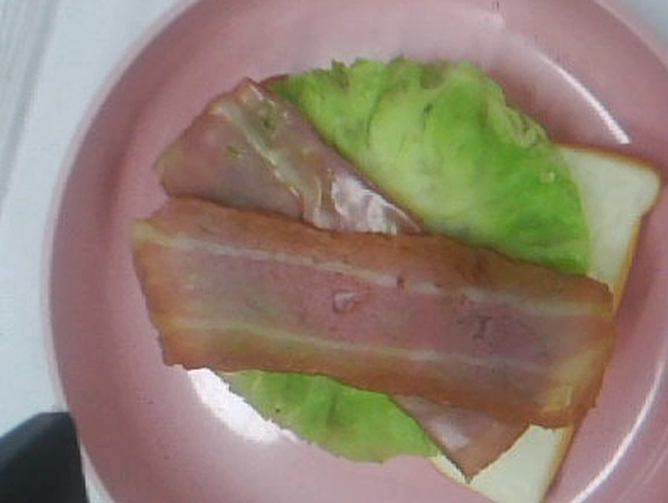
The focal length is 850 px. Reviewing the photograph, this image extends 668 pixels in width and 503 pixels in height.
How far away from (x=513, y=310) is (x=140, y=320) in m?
0.12

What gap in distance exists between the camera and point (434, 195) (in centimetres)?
23.4

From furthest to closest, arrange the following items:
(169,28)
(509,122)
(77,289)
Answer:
1. (77,289)
2. (169,28)
3. (509,122)

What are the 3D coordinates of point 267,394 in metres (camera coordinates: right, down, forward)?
(-0.019, 0.041, 0.246)

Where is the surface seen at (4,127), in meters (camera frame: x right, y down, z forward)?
(-0.109, -0.041, 0.293)

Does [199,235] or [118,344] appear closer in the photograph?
[199,235]

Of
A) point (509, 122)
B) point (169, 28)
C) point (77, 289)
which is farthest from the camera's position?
point (77, 289)

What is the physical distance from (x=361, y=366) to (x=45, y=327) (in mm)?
96

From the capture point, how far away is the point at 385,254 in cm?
23.4

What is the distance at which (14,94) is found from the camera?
0.953ft

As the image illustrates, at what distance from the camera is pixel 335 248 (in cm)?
23.7

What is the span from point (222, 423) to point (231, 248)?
0.07 m

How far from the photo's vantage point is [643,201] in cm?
22.5

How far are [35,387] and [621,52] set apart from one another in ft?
0.72

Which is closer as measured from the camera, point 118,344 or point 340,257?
point 340,257

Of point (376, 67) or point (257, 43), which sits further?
point (257, 43)

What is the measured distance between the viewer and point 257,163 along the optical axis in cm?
24.2

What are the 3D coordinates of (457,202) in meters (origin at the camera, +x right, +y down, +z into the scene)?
(0.034, -0.013, 0.233)

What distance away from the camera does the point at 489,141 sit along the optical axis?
8.91 inches

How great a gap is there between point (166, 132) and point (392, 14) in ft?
0.26

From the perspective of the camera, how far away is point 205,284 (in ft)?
0.80

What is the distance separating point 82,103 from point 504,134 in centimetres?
14.2

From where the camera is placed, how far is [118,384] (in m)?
0.28
